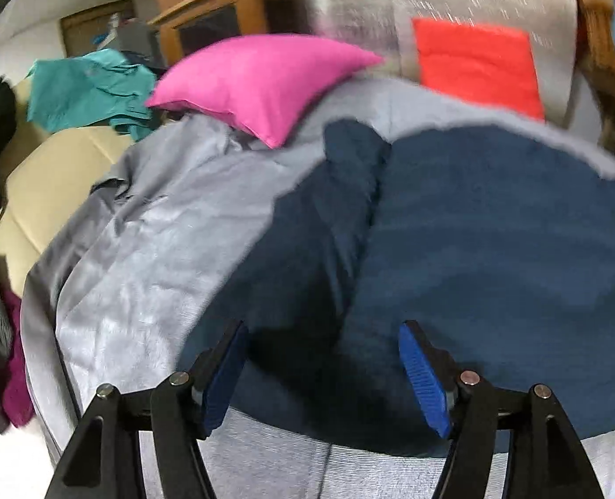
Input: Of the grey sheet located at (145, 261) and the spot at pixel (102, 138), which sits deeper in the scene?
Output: the spot at pixel (102, 138)
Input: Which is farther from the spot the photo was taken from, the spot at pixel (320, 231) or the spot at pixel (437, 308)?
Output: the spot at pixel (320, 231)
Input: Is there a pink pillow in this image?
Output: yes
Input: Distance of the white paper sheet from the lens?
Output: This photo doesn't show any white paper sheet.
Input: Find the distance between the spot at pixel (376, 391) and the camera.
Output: approx. 109 millimeters
